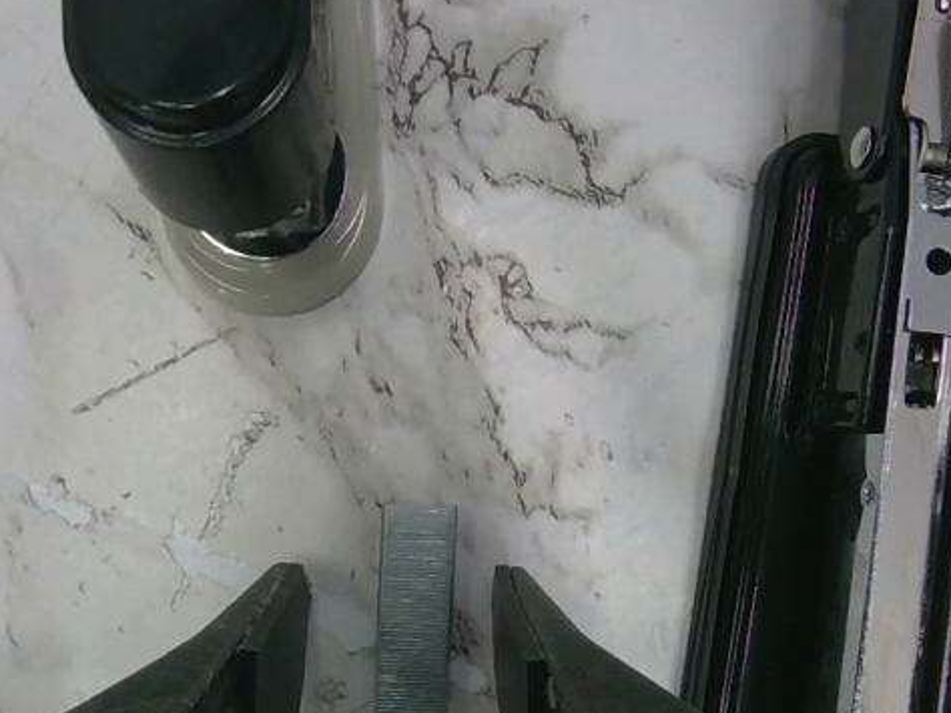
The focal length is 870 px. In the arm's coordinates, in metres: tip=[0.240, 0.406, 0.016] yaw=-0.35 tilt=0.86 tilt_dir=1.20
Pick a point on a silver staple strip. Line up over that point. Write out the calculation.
Silver staple strip: at (420, 529)
Spot straight below the gripper: (404, 582)
Gap right in the image ≈ 0.003 m
Gap up in the image ≈ 0.010 m
Image right, in the arm's axes = (cos(yaw), sin(yaw)) = (cos(-0.35), sin(-0.35)) = (0.939, -0.343)
Image up, in the arm's axes = (-sin(yaw), cos(yaw)) = (0.343, 0.939)
Move = gap right × image right + gap up × image up = 0.003 × (0.939, -0.343) + 0.010 × (0.343, 0.939) = (0.006, 0.008) m
Target = tip + move = (0.240, 0.406) + (0.006, 0.008) = (0.246, 0.414) m
Distance to move = √(0.006² + 0.008²) = 0.010 m
Already lined up (within 0.02 m)? 0.010 < 0.02, so yes
